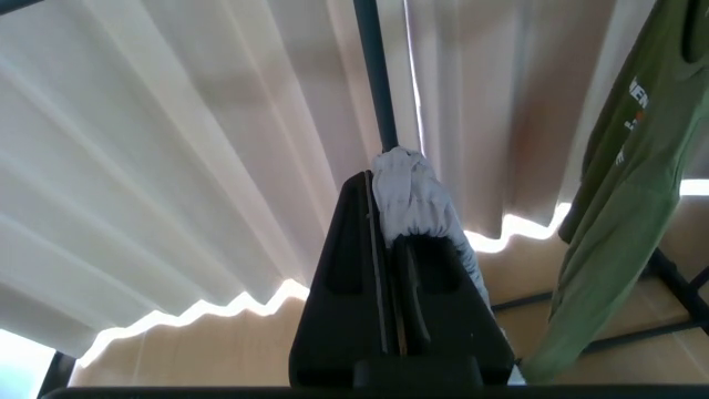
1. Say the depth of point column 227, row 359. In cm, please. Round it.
It's 117 centimeters away.
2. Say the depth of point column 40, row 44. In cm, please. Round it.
It's 51 centimeters away.
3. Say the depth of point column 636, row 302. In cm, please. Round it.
It's 98 centimeters away.
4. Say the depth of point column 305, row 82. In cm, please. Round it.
It's 60 centimeters away.
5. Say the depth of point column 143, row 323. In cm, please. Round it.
It's 127 centimeters away.
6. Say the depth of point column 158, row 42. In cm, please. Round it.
It's 53 centimeters away.
